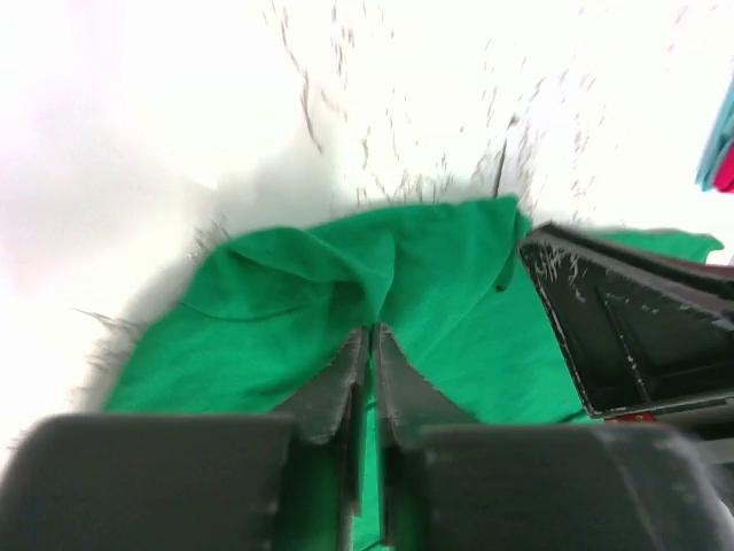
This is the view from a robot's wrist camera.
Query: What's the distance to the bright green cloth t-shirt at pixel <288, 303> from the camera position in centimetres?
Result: around 18.4 centimetres
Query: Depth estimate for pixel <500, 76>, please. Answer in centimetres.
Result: around 21.4 centimetres
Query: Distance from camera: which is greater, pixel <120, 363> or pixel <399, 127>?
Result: pixel <399, 127>
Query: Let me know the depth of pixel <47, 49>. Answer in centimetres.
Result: around 11.7 centimetres
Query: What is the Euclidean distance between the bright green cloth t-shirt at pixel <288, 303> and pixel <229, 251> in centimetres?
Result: around 3.2 centimetres
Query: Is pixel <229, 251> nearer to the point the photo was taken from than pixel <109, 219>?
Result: no
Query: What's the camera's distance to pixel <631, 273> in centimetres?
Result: around 17.9 centimetres
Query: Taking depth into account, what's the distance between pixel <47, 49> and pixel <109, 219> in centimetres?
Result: around 4.8 centimetres
